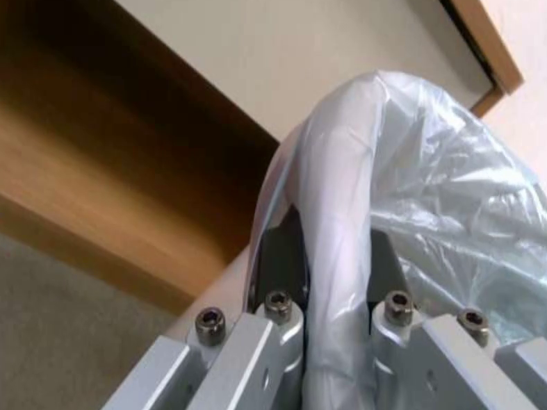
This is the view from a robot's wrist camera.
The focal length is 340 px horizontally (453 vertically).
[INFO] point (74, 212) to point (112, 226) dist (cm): 4.0
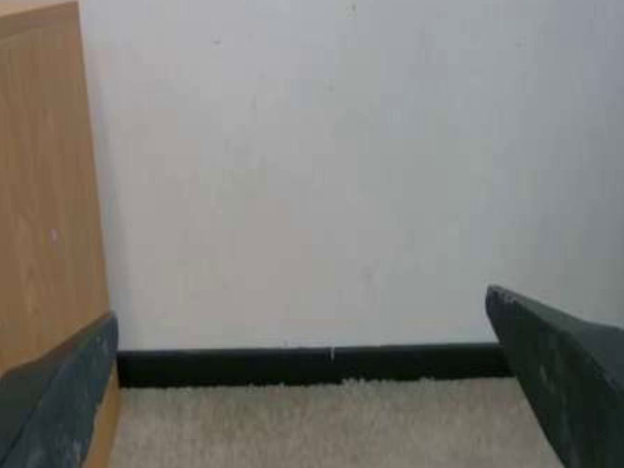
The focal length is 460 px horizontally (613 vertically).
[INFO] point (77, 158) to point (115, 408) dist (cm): 30.1
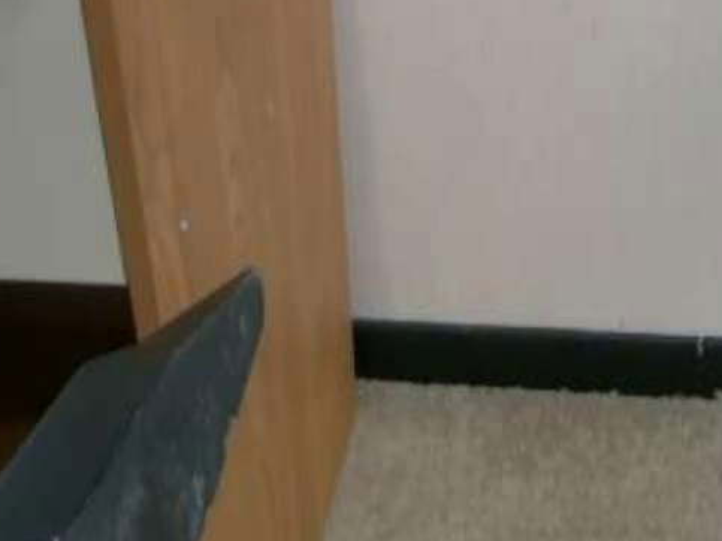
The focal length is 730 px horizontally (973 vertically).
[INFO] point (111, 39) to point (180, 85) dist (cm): 5.5
